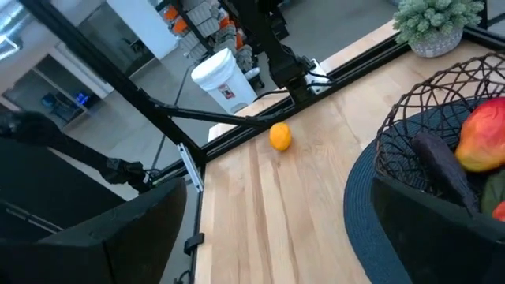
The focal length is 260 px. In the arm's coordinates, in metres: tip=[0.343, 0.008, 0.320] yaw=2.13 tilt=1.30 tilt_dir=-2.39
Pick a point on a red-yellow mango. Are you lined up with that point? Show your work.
Red-yellow mango: at (483, 136)
Going straight down, the gripper lands: below the image
Offset right in the image ~ 0.176 m
Offset up in the image ~ 0.192 m
Image right, in the arm's axes = (cos(yaw), sin(yaw)) = (cos(2.13), sin(2.13)) = (-0.531, 0.848)
Image up, in the arm's axes = (-sin(yaw), cos(yaw)) = (-0.848, -0.531)
Move = offset right * image right + offset up * image up = 0.176 * (-0.531, 0.848) + 0.192 * (-0.848, -0.531) = (-0.256, 0.047) m
New position = tip + move = (0.343, 0.008) + (-0.256, 0.047) = (0.087, 0.055) m
Length of the move = sqrt((-0.256)**2 + 0.047**2) = 0.260 m
Lined up (within 0.02 m)? 0.260 >= 0.02, so no
